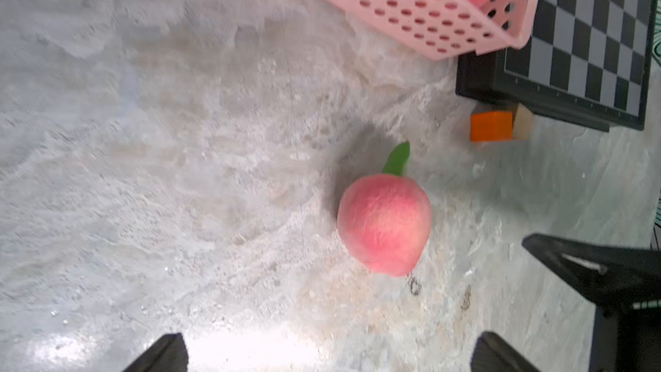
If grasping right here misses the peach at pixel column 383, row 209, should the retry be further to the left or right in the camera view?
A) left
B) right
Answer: B
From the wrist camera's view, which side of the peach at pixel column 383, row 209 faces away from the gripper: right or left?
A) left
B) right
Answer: B
